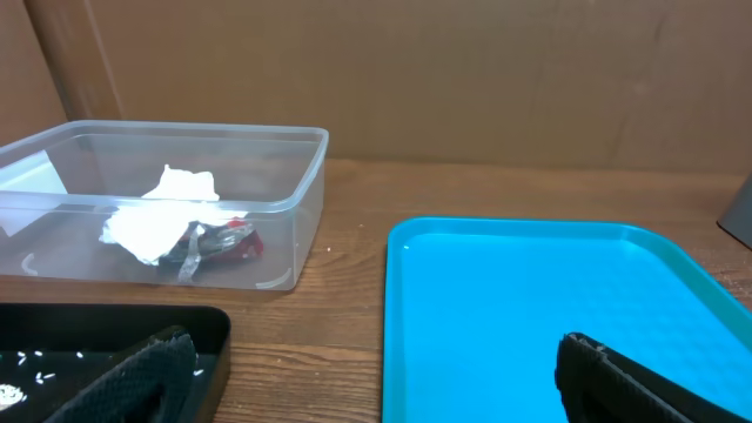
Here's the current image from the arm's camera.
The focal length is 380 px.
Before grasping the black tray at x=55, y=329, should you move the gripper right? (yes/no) no
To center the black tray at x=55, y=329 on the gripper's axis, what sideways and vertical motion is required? 243 mm to the left / 133 mm down
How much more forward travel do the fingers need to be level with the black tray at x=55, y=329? about 146 mm
